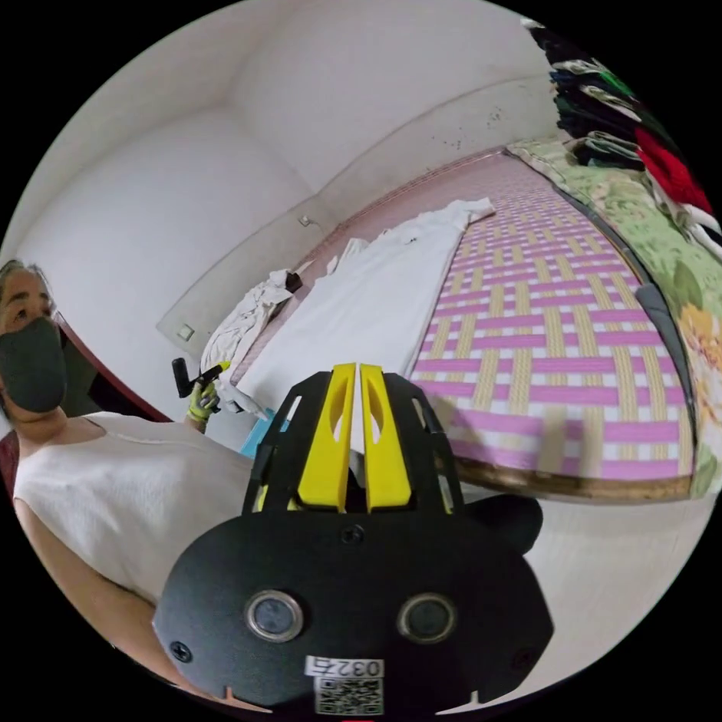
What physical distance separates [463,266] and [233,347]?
3.473ft

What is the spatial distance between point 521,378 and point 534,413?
0.118ft

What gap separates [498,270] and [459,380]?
0.20 meters

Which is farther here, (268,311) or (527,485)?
(268,311)

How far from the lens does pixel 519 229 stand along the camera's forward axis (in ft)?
1.01

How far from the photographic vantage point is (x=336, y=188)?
1.68 metres

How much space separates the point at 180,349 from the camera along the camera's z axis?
4.033 feet

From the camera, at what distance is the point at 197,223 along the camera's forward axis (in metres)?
1.18

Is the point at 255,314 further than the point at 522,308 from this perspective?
Yes

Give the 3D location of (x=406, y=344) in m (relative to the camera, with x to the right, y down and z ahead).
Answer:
(0.059, -0.021, 0.280)

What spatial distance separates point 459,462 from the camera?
0.16 metres

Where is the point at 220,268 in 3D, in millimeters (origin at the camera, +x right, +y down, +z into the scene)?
(-1053, -703, 1354)

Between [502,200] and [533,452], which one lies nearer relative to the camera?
[533,452]

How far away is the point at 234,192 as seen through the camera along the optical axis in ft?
4.31

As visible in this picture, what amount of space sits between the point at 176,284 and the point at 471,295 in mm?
1771

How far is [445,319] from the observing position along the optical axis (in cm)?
27.5

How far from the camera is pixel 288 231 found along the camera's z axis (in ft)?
5.45

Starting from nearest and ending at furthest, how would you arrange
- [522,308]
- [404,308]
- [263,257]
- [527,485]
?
[527,485]
[522,308]
[404,308]
[263,257]

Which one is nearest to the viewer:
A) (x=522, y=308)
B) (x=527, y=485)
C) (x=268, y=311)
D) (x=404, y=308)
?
(x=527, y=485)

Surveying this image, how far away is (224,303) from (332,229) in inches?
49.59

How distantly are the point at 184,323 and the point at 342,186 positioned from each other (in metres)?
1.77

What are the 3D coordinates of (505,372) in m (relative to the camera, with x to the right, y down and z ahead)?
(0.135, 0.010, 0.177)

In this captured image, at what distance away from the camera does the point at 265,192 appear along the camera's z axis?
58.37 inches
